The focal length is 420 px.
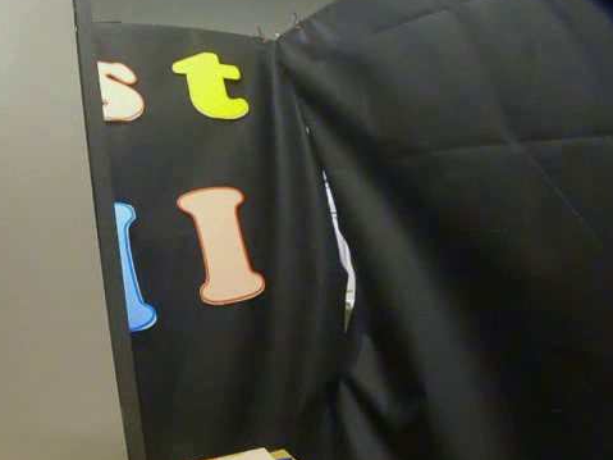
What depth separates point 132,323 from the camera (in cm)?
70.9

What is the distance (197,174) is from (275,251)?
29.2 cm

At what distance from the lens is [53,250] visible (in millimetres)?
254

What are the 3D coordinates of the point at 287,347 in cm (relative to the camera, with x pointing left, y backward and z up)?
(4.1, -100.2, -33.5)

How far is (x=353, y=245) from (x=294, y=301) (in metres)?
0.227

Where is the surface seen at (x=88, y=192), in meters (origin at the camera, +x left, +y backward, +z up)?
(0.161, -0.280, 0.039)

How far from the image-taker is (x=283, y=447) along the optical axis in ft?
3.095

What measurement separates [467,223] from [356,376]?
0.557m

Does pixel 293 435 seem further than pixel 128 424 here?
Yes

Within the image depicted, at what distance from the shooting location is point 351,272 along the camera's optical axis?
1133 millimetres

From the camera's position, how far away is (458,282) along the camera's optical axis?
781 millimetres

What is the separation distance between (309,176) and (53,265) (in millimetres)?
949

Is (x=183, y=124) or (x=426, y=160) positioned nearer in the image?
(x=426, y=160)

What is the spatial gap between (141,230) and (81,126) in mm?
563

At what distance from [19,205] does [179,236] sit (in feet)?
2.087

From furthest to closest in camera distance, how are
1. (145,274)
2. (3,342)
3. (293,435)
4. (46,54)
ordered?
(293,435)
(145,274)
(46,54)
(3,342)

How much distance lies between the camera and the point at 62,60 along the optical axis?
279 mm

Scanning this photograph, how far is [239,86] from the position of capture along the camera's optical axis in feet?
3.796

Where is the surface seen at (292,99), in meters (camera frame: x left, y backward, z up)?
(0.007, -1.211, 0.453)

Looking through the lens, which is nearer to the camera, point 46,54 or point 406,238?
point 46,54

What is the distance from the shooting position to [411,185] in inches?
34.14

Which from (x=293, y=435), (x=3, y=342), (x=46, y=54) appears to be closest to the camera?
(x=3, y=342)

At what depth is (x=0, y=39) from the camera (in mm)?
244
